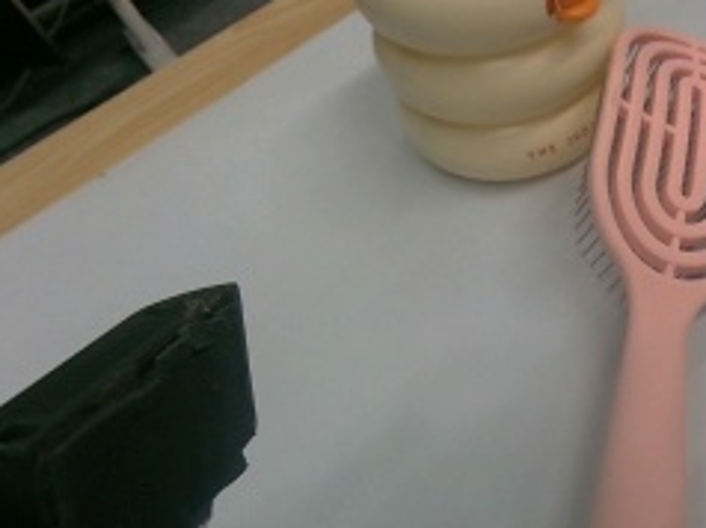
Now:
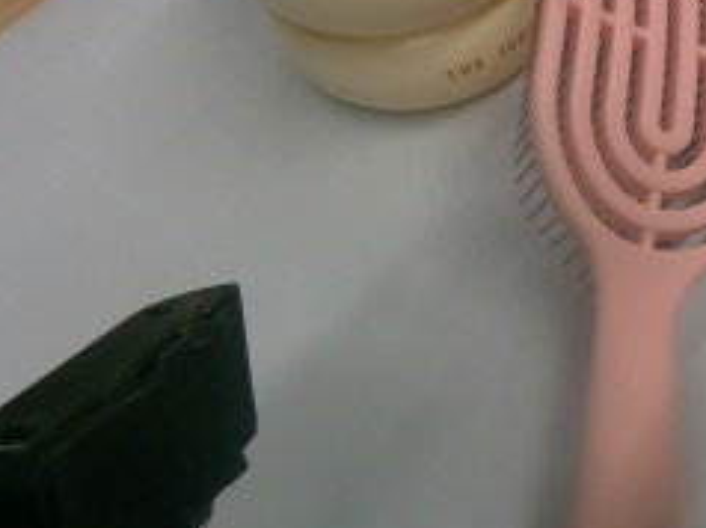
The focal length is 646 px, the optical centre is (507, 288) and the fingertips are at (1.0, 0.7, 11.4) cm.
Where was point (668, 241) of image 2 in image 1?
[685, 273]
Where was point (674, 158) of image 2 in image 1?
[691, 215]
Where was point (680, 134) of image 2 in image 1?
[696, 199]
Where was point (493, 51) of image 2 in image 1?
[563, 140]
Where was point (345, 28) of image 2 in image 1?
[459, 116]
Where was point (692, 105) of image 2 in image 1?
out of view
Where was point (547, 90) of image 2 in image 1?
[601, 165]
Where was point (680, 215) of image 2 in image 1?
[694, 255]
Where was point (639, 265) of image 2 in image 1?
[662, 289]
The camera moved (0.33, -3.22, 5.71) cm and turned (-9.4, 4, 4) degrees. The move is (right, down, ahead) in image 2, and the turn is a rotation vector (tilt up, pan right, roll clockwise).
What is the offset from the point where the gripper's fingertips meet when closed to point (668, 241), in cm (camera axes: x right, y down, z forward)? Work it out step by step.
Match in image 1: (685, 273)
Lens distortion: small
With the camera's turn undone = (685, 273) rotated by (9.4, -4, -4) degrees = (635, 156)
Shift in y = 156 - 241 = -85 px
Pixels from centre = 156 - 288 = -132 px
Depth = (focal length * move down - pixels from centre * move ahead) / shift = (646 * (-3.22) - (-132) * 5.71) / (-85) = (-2080.12 - (-753.72)) / (-85) = -1326.4 / (-85) = 15.6 cm
Right of the camera = (x - centre x) * depth / focal length = (668 - 507) * 15.6 / 646 = 3.9 cm
Down from the camera = (y - centre y) * depth / focal length = (241 - 288) * 15.6 / 646 = -1.1 cm
From the fingertips = (right, down, depth) - fingertips = (3.9, -1.1, 15.6) - (1.0, 0.7, 11.4) = (2.9, -1.8, 4.2) cm
Is that point where the fingertips would close? no
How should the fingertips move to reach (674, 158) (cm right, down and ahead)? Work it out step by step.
Match in image 1: (691, 215)
Lens distortion: small
With the camera's turn undone = (691, 215) rotated by (9.4, -4, -4) degrees = (639, 95)
Shift in y = 95 - 158 = -63 px
Pixels from centre = 95 - 288 = -193 px
Depth = (focal length * move down - pixels from centre * move ahead) / shift = (646 * (-3.22) - (-193) * 5.71) / (-63) = (-2080.12 - (-1102.03)) / (-63) = -978.09 / (-63) = 15.5 cm
Right of the camera = (x - centre x) * depth / focal length = (674 - 507) * 15.5 / 646 = 4.0 cm
Down from the camera = (y - centre y) * depth / focal length = (158 - 288) * 15.5 / 646 = -3.1 cm
From the fingertips = (right, down, depth) - fingertips = (4.0, -3.1, 15.5) - (1.0, 0.7, 11.4) = (3.0, -3.8, 4.1) cm
Is that point where the fingertips would close? no
